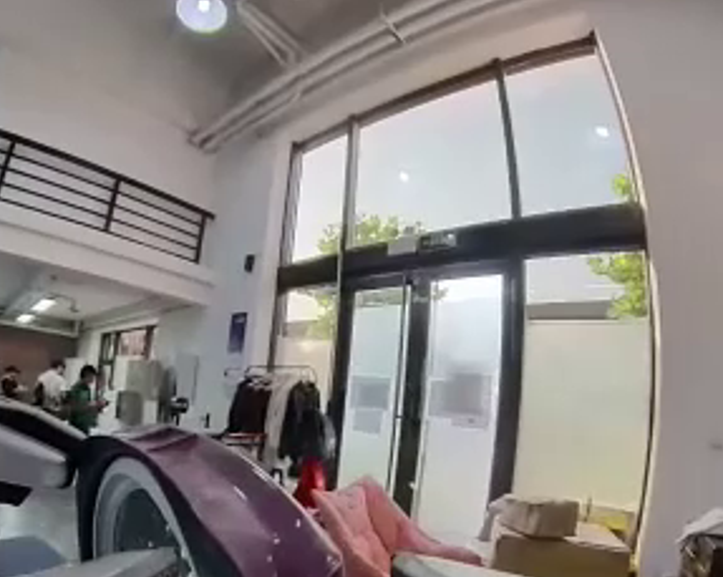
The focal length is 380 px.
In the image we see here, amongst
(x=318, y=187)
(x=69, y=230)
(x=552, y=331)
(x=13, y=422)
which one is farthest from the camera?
(x=318, y=187)

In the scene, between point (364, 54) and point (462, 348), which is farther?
point (364, 54)

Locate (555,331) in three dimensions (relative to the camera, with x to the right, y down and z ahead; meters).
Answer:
(1.392, 0.262, 2.677)

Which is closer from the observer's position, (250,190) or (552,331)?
(552,331)

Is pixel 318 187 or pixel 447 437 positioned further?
pixel 318 187

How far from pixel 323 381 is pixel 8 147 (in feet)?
13.770

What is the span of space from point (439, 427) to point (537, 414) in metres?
0.747

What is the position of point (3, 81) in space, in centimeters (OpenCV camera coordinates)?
(-374.4, -258.8, 301.4)

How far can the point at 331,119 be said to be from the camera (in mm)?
4481

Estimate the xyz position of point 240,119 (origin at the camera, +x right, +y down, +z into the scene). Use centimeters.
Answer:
(-145.7, -220.9, 469.2)

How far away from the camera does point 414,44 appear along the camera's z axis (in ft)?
11.989

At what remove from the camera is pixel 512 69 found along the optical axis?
11.317ft

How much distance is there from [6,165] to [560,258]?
5.150m

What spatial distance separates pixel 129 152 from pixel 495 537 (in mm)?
5280

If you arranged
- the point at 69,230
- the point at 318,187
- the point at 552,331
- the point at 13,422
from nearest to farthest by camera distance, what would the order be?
the point at 13,422
the point at 552,331
the point at 69,230
the point at 318,187

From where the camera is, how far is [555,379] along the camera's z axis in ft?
8.434

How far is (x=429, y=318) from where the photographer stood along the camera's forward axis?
10.556ft

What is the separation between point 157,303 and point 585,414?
529.3 cm

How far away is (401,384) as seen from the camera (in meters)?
3.160

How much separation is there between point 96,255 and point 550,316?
14.157ft

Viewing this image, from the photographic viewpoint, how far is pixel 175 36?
4384 millimetres

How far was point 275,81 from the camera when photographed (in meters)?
4.145

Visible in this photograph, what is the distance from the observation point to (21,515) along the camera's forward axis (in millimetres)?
1968
